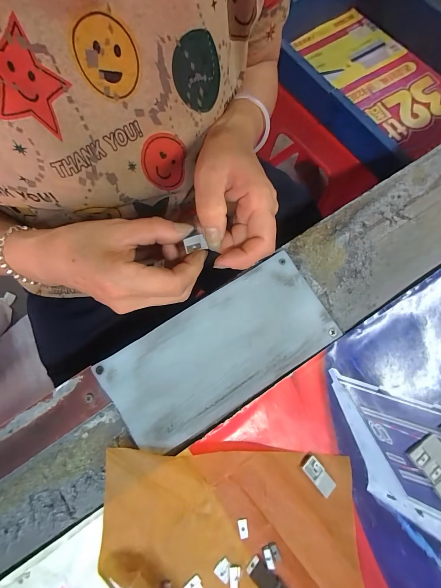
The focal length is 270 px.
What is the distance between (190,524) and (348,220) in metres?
0.307

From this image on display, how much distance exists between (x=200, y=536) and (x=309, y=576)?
0.084 meters

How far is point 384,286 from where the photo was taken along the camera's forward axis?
0.851ft

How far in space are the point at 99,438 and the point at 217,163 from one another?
245 millimetres

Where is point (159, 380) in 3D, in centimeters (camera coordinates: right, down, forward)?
(-5.2, 7.4, 23.2)

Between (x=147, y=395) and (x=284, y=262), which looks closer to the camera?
(x=147, y=395)

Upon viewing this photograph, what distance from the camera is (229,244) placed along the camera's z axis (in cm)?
22.3

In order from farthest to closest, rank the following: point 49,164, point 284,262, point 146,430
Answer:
point 284,262
point 146,430
point 49,164

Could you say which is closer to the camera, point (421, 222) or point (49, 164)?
point (49, 164)

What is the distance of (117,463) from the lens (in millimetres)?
214

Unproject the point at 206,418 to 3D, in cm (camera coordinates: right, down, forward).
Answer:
(-1.2, 10.4, 22.7)

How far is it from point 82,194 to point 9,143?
0.056 meters

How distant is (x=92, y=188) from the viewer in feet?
0.744

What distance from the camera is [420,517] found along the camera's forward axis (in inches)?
8.36

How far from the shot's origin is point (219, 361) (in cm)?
23.5

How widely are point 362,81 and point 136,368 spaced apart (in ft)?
2.226

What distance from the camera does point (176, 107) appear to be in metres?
0.232

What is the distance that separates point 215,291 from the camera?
0.251 meters

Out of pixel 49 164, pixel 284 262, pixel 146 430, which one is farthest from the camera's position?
pixel 284 262

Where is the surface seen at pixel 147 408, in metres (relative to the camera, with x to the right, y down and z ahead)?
(-0.061, 0.096, 0.225)

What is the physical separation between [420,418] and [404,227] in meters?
0.181

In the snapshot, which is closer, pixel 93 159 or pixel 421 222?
pixel 93 159

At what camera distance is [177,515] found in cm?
21.3
